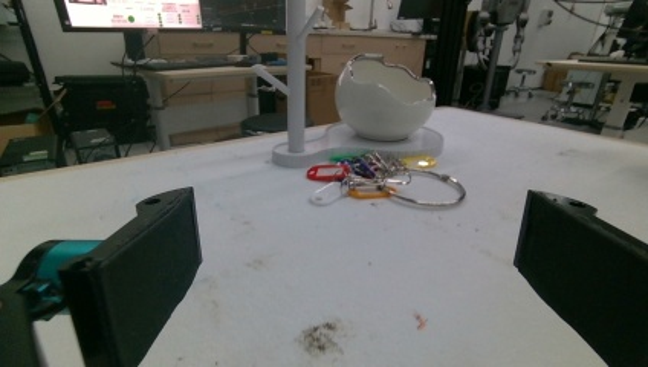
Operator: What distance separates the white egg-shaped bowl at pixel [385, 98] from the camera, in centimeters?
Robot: 39.9 centimeters
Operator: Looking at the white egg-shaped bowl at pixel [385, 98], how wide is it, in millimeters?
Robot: 125 millimeters
